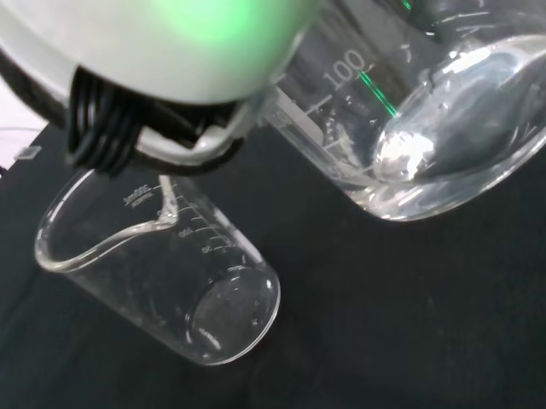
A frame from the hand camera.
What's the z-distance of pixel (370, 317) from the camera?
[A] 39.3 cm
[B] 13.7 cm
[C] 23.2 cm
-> [C] 23.2 cm
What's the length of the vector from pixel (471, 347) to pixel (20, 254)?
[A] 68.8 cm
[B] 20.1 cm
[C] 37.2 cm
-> [C] 37.2 cm
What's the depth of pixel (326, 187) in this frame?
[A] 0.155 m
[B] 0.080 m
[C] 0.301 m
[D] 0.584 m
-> [C] 0.301 m
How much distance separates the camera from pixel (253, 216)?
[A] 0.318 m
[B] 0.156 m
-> [A] 0.318 m
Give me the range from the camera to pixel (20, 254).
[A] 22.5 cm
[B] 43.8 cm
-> [B] 43.8 cm
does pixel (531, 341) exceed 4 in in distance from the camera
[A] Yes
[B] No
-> [A] Yes
